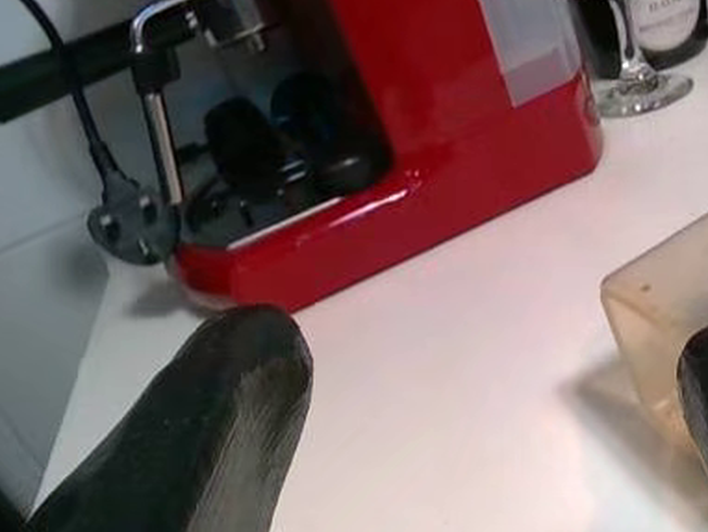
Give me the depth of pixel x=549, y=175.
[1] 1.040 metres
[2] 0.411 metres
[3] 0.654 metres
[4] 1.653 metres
2
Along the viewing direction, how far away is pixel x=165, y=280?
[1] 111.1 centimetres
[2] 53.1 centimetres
2
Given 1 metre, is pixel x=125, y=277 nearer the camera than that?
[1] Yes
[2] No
1
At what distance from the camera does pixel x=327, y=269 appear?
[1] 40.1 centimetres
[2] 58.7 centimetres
1
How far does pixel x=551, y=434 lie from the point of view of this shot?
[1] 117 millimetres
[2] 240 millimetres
2
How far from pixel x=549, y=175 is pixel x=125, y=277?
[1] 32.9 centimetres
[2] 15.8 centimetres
1
